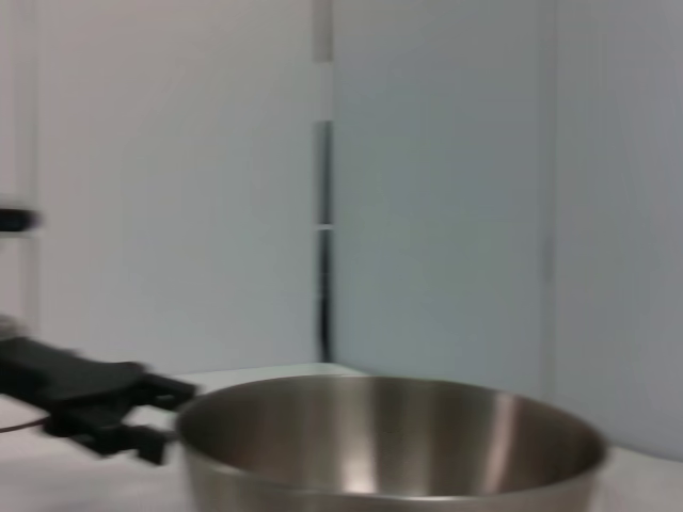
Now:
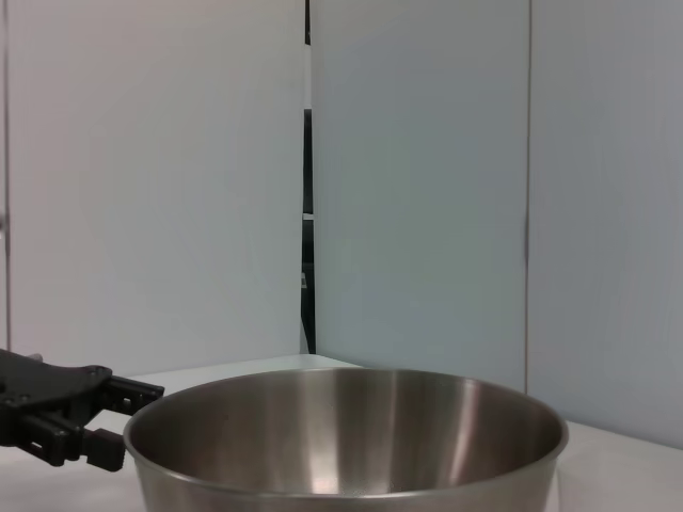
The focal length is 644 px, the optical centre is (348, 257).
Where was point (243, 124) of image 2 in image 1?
[266, 132]
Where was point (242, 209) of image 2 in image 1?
[262, 216]
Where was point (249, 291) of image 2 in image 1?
[266, 298]
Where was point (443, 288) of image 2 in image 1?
[462, 299]
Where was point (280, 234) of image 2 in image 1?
[298, 242]
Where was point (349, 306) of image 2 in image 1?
[366, 316]
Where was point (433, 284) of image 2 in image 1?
[453, 295]
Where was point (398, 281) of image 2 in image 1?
[417, 291]
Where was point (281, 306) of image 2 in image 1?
[297, 314]
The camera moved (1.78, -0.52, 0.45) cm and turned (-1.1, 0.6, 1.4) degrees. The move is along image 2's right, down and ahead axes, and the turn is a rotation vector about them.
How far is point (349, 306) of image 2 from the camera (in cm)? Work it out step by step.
Same point in image 1: (366, 316)
Lens distortion: small
Corrected for the turn = (366, 316) rotated by (1.1, -0.6, -1.4) degrees = (361, 303)
Shift in x = 361 − 349 = 12 px
Pixels from centre = 361 − 348 = 13 px
Depth = (focal length × move right − pixels from centre × move ahead) ÷ shift = (644 × 1.78 − 13 × 0.45) ÷ 12 = (1146.32 − 5.85) ÷ 12 = 1140.47 ÷ 12 = 95.0 cm
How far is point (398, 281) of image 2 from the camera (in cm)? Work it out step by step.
Same point in image 1: (417, 291)
Lens distortion: small
Corrected for the turn = (417, 291) rotated by (1.1, -0.6, -1.4) degrees = (411, 277)
Shift in x = 411 − 398 = 13 px
Pixels from centre = 411 − 348 = 63 px
Depth = (focal length × move right − pixels from centre × move ahead) ÷ shift = (644 × 1.78 − 63 × 0.45) ÷ 13 = (1146.32 − 28.35) ÷ 13 = 1117.97 ÷ 13 = 86.0 cm
